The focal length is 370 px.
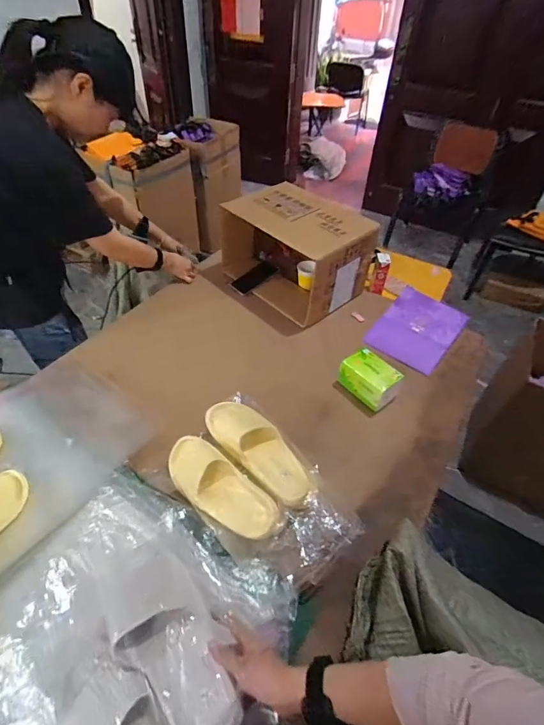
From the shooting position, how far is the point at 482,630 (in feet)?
1.879

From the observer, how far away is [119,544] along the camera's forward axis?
2.031ft

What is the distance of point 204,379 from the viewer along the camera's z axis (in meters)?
1.079

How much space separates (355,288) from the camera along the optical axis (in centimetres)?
111.7

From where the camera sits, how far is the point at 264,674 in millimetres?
468

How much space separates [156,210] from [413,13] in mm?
1606

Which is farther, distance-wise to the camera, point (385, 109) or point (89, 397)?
point (385, 109)

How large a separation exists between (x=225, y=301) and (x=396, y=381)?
1.653ft

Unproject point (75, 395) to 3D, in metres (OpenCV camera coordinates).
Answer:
(-0.452, 0.076, 0.860)

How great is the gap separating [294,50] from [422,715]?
2841mm

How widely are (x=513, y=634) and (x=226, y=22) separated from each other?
2949 mm

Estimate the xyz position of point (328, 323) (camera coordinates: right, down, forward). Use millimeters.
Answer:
(156, -106, 1031)

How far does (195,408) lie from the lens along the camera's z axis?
3.561 feet

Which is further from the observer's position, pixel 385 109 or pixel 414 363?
pixel 385 109

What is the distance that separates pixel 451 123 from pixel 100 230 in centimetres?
173.0

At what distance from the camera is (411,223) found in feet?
7.124

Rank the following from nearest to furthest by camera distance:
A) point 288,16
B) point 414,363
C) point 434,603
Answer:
point 434,603, point 414,363, point 288,16

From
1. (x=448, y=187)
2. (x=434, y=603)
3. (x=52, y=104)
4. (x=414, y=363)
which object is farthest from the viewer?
(x=448, y=187)

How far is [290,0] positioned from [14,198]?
6.848 feet

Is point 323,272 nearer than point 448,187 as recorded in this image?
Yes

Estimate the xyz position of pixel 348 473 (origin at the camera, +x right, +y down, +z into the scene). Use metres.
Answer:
(0.188, 0.274, 0.925)

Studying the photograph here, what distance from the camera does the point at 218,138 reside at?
186.4cm

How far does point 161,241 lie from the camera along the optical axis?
1.183 meters
